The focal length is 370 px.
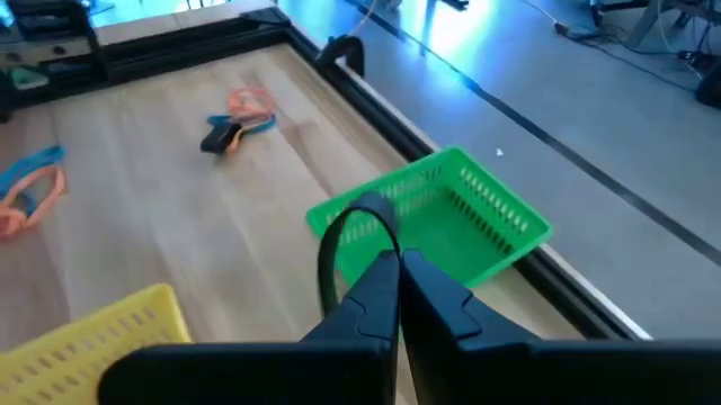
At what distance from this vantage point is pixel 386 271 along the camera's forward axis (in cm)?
8.6

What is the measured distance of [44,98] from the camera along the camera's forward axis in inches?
17.06

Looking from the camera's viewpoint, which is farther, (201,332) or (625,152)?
(625,152)

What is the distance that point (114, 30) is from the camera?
532 mm

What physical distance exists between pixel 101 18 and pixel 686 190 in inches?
83.31

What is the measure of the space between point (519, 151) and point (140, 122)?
1.65 m

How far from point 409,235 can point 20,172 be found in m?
0.38

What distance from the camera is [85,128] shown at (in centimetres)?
40.8

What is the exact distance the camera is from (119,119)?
1.381 ft

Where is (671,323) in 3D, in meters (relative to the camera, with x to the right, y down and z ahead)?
(1.005, 0.400, 1.198)

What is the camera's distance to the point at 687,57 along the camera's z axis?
231.3 centimetres

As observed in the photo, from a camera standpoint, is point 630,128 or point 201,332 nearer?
point 201,332

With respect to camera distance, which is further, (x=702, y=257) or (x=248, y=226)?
(x=702, y=257)

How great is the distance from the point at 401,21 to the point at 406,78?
0.76 metres

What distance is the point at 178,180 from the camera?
363 mm

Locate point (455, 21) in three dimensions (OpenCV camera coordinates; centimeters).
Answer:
(63.9, -131.5, 264.6)

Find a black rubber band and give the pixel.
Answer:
[343, 243]

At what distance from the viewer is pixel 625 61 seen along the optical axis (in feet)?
7.66
